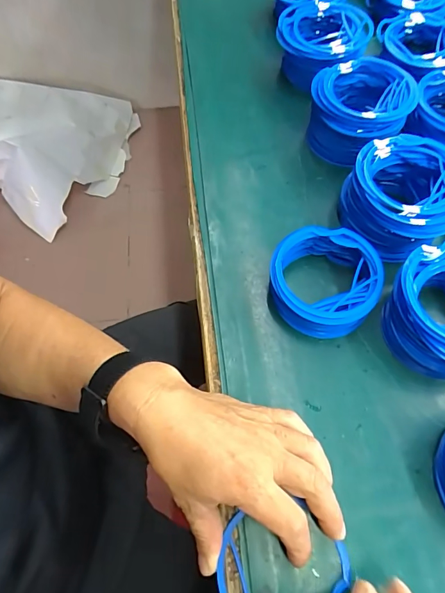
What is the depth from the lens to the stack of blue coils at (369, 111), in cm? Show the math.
Opposite edges: (310, 105), (416, 105)
Real size across the view ≈ 11.8 cm
Size in the image = 416 − 310 = 106 px
Focal length ≈ 390 px
Depth = focal length × real size ÷ size in the image = 390 × 11.8 ÷ 106 = 43.4 cm
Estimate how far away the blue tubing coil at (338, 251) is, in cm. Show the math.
Opposite edges: (269, 282), (383, 282)
Real size across the view ≈ 10.7 cm
Size in the image = 383 − 269 = 114 px
Depth = focal length × real size ÷ size in the image = 390 × 10.7 ÷ 114 = 36.6 cm
